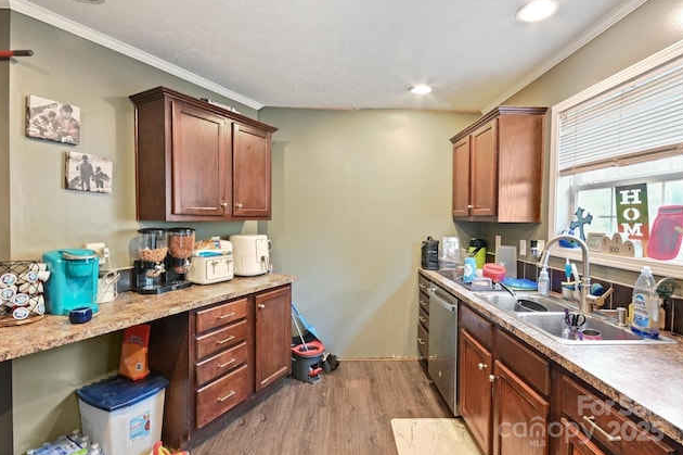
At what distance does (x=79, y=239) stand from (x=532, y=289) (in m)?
2.93

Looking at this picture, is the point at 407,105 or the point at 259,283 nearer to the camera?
the point at 259,283

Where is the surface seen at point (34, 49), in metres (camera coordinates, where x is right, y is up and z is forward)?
(-1.68, 0.97, 1.77)

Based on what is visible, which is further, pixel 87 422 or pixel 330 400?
pixel 330 400

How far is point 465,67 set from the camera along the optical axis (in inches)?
93.7

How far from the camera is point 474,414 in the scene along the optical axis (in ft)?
6.54

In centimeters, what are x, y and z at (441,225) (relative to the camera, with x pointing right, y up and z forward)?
(105, 2, 338)

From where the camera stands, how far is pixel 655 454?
86 cm

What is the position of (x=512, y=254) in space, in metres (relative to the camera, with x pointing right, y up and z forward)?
(1.40, -0.22, 2.64)

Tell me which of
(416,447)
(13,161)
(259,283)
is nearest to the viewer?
(13,161)

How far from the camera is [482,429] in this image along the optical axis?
186 centimetres

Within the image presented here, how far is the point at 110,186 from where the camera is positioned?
6.87ft

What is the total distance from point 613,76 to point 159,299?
291 cm

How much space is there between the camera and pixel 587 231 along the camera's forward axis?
203cm

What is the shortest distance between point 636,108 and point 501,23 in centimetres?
84

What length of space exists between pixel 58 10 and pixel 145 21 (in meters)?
0.44

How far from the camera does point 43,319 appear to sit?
162cm

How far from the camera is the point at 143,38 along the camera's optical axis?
6.72ft

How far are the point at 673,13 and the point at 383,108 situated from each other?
83.7 inches

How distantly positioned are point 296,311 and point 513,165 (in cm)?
228

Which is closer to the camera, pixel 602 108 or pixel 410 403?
pixel 602 108

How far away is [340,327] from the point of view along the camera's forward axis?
132 inches

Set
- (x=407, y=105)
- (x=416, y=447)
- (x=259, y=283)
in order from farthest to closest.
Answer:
(x=407, y=105) → (x=259, y=283) → (x=416, y=447)
